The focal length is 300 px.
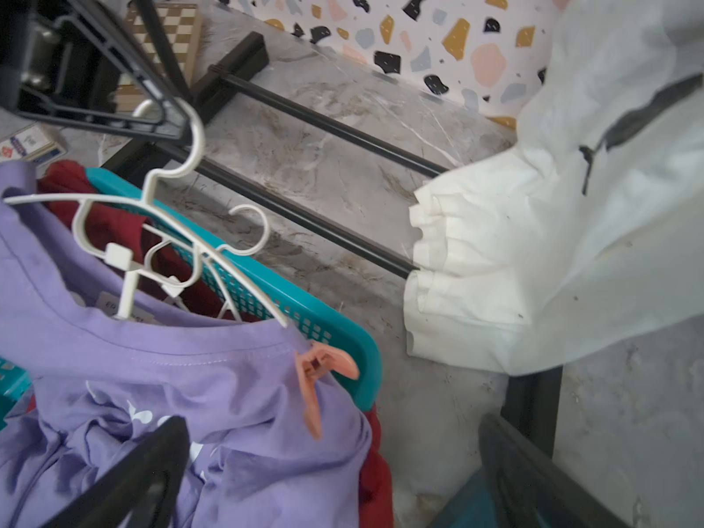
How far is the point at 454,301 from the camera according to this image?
325 mm

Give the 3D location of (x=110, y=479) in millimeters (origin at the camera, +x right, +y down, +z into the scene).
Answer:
(-56, 46, 65)

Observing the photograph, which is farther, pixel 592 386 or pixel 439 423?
pixel 592 386

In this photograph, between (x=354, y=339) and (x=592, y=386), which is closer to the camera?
(x=354, y=339)

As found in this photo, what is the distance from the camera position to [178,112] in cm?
15.7

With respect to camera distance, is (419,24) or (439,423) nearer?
(439,423)

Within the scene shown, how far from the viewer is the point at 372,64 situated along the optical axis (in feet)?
1.897

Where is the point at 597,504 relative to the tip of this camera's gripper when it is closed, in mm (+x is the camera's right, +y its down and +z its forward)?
(56, -3, -30)

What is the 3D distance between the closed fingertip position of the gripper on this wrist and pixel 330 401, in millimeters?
100

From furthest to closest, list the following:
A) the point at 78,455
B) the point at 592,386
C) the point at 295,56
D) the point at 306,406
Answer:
the point at 295,56 > the point at 592,386 > the point at 78,455 > the point at 306,406

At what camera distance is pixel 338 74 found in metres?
0.542

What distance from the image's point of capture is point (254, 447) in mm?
178

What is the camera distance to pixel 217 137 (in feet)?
1.481

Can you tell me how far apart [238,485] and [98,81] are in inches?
9.06

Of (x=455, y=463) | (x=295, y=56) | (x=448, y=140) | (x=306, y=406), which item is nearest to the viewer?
(x=306, y=406)

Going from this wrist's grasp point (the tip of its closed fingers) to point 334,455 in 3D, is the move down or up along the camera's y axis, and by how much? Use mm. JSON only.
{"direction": "down", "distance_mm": 57}

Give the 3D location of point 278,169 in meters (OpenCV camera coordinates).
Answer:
(-0.111, -0.133, 0.437)

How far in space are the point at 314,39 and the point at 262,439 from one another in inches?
26.45

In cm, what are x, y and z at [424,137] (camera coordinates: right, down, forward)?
(11.7, -19.4, 49.2)

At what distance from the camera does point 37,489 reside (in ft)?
0.642

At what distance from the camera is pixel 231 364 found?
0.619 ft

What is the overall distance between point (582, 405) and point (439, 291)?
0.644 ft

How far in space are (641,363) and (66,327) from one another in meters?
0.561

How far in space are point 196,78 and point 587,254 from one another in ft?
1.968

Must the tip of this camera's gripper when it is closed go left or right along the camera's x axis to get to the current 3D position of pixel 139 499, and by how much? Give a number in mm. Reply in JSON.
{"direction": "left", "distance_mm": 48}

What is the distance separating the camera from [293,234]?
39.4cm

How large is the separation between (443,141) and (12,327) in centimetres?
53.9
